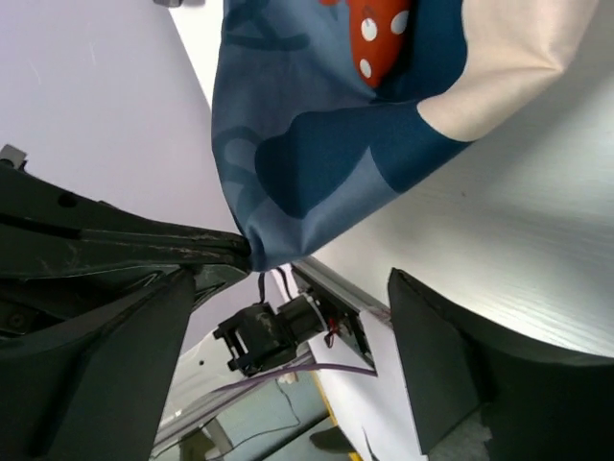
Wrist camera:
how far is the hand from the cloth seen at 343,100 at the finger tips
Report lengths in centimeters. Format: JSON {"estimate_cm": 10.6}
